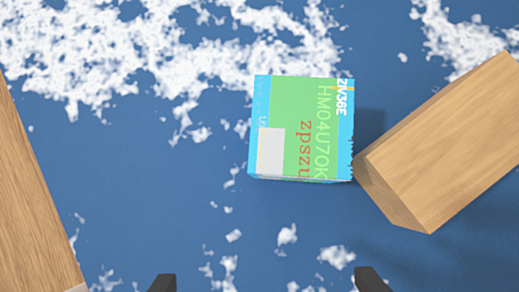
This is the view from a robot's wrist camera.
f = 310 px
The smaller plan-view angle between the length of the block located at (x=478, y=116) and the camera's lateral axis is 37°.
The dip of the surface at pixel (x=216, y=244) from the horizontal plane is 0°.
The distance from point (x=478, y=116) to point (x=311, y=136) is 132mm.
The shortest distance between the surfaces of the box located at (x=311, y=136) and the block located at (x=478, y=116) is 14mm.
